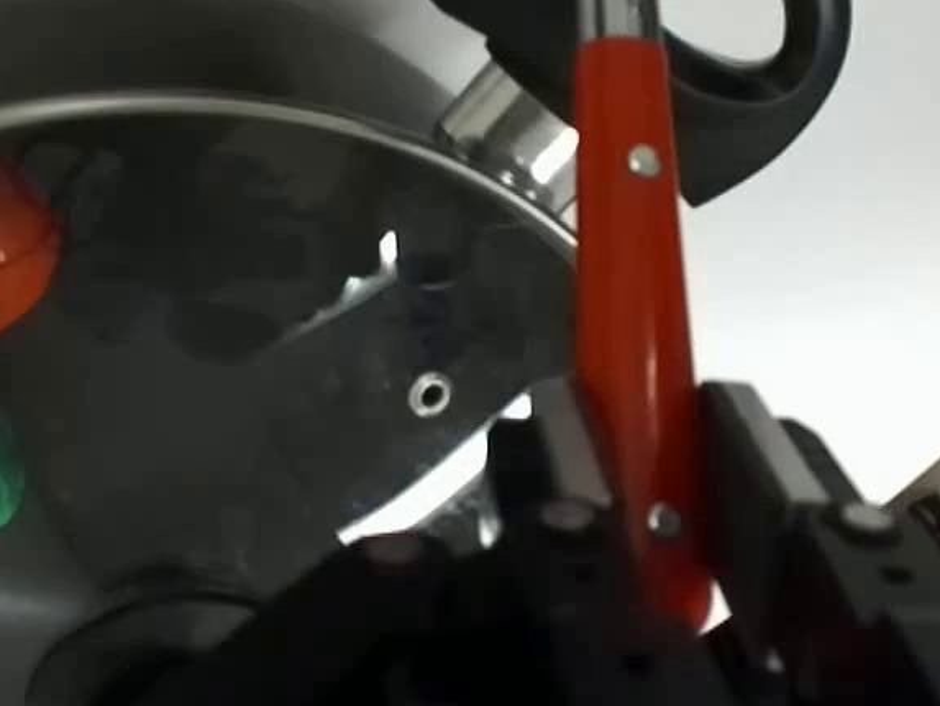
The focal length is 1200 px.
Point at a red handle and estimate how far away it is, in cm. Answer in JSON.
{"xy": [634, 357], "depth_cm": 16.6}
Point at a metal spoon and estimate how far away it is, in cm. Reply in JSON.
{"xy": [625, 102], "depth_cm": 18.0}
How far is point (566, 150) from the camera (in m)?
0.24
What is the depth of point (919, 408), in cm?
43.9
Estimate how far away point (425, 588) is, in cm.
11.5
